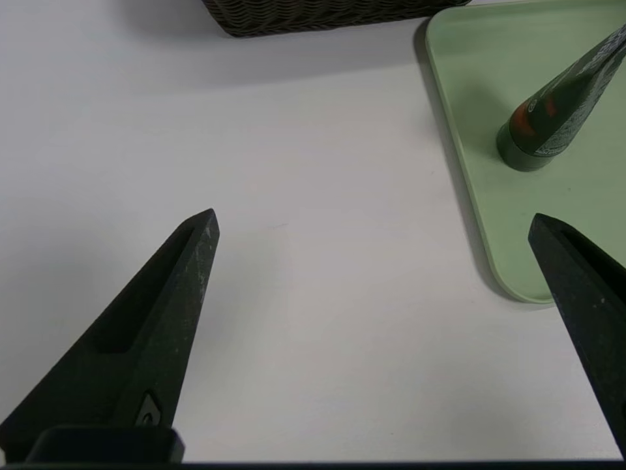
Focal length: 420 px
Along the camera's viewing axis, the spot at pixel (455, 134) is 32.9 centimetres out.
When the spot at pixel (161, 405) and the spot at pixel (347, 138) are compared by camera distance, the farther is the spot at pixel (347, 138).
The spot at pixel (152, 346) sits 8.1 centimetres from the camera.
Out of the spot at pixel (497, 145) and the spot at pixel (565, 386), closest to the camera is the spot at pixel (565, 386).
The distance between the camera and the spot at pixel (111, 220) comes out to 31.8 centimetres.
